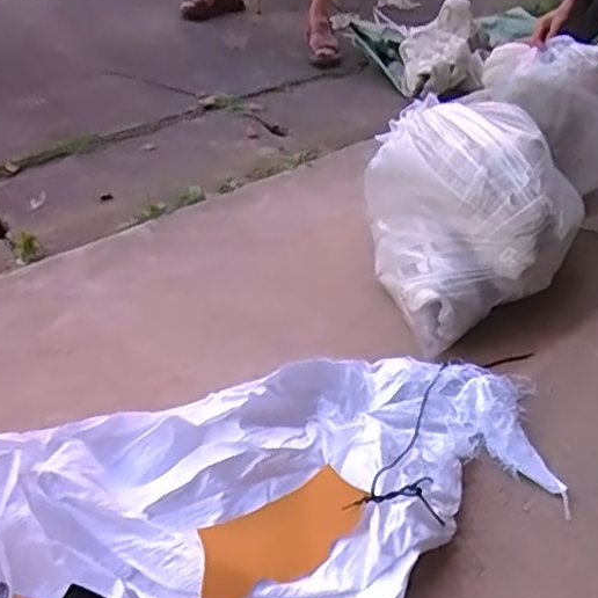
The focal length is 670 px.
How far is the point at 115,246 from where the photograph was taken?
1392 mm

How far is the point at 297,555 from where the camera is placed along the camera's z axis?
0.831m

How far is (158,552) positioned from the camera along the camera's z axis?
81.5 centimetres

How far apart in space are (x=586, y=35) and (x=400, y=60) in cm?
71.8

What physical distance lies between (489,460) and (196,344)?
1.680 ft

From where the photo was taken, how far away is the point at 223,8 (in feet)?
8.619

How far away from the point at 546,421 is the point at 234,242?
69.8 centimetres

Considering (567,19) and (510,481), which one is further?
(567,19)

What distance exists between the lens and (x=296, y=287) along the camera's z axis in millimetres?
1277

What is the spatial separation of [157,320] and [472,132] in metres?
0.660

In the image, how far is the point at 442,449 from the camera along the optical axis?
3.128ft

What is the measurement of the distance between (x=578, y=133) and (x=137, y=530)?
1120 millimetres

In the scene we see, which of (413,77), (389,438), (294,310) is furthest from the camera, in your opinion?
(413,77)

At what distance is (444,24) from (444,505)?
1.713 meters

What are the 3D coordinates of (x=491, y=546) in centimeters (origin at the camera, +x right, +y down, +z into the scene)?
(25.2, 32.4, 88.3)

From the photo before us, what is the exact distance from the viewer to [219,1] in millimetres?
2600

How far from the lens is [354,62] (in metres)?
2.306

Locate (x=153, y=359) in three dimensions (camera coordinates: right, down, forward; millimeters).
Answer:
(-248, 104, 1137)

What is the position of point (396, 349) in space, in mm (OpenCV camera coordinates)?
(176, 91, 1214)

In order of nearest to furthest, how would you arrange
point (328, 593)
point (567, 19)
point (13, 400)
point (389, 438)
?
1. point (328, 593)
2. point (389, 438)
3. point (13, 400)
4. point (567, 19)

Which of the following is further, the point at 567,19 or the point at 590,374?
the point at 567,19

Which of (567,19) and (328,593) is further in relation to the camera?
(567,19)

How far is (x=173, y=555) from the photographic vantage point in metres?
0.813
